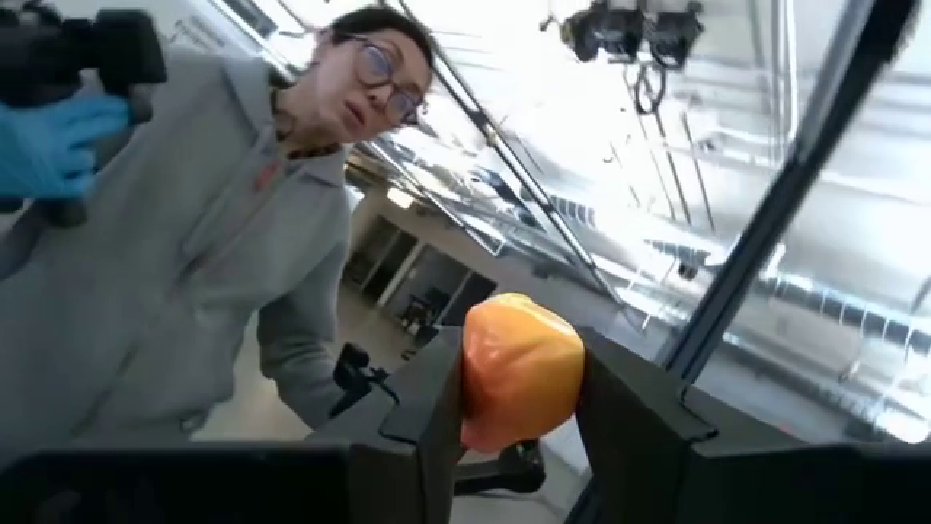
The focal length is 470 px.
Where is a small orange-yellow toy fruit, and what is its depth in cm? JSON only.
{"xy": [521, 344], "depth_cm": 8.8}
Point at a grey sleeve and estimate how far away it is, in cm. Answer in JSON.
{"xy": [298, 318], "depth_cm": 61.1}
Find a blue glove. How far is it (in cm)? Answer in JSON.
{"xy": [50, 133], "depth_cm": 30.7}
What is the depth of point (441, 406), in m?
0.071
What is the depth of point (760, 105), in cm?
233.4
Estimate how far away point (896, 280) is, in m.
2.775
